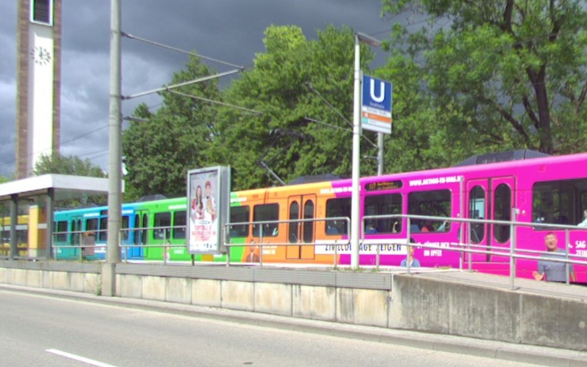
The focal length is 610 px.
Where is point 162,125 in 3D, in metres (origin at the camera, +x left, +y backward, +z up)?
(7.17, -36.55, 3.10)

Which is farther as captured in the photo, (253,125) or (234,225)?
(253,125)

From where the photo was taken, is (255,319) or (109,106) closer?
(255,319)

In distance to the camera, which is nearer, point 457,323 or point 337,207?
point 457,323

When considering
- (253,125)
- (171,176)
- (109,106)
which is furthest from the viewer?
(171,176)

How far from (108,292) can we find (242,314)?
20.9 feet

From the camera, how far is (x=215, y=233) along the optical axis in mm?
13660

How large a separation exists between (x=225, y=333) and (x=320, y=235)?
9.10m

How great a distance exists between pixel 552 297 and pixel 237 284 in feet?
22.9

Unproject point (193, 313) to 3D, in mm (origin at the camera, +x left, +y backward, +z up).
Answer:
(1985, -12811, -2574)

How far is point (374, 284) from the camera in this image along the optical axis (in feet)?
31.6

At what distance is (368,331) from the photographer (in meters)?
9.25

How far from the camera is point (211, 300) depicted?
13.4m

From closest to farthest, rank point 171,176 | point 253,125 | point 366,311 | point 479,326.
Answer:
point 479,326
point 366,311
point 253,125
point 171,176

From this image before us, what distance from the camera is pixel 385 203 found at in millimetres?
20560

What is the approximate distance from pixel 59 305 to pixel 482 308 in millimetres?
11637

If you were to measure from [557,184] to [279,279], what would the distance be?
27.2ft

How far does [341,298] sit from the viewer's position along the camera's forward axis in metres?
10.2

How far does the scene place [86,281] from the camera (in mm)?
18505

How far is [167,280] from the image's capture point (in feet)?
49.0

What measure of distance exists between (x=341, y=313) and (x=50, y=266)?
13405 millimetres

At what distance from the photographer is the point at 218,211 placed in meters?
13.5

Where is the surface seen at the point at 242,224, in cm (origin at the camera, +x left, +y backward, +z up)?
(101, -1294, -82)
